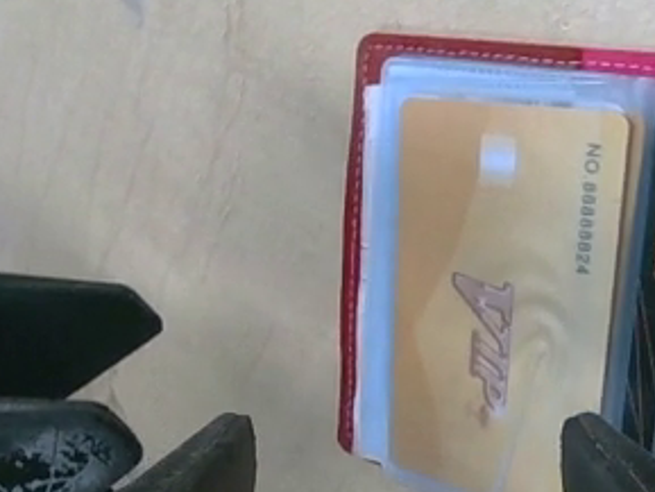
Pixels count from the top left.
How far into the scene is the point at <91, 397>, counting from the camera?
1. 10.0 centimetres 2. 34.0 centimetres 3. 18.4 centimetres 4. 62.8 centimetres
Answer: 2.
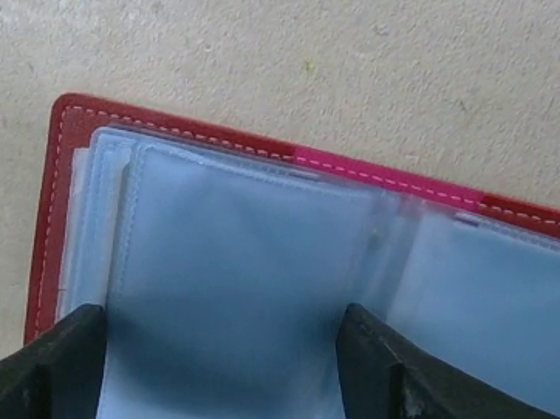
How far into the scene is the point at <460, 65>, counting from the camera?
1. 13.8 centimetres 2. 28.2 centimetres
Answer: 1.
